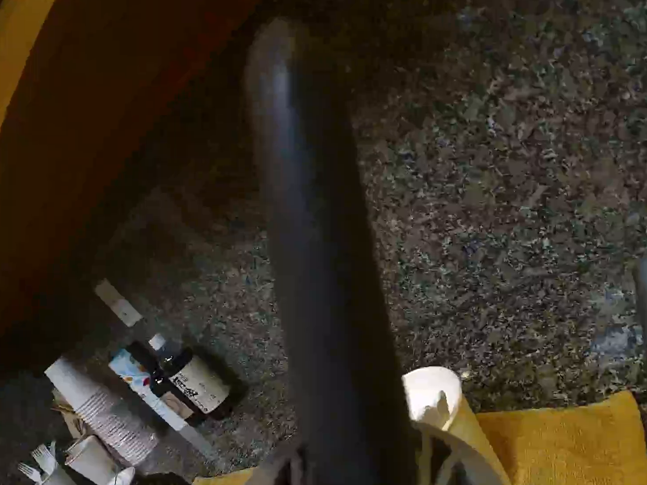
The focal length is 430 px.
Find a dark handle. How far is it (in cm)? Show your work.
Position in the image: (346, 390)
Edges: (281, 318), (383, 298)
Size in pixels = sqrt((383 - 281)^2 + (318 - 298)^2) = 104 px
Physical size ≈ 2.1 cm
Depth = focal length * physical size / size in pixels = 430 * 2.1 / 104 = 8.7 cm
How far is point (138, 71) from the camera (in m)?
0.403
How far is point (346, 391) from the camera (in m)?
0.082
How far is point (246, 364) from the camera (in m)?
0.845
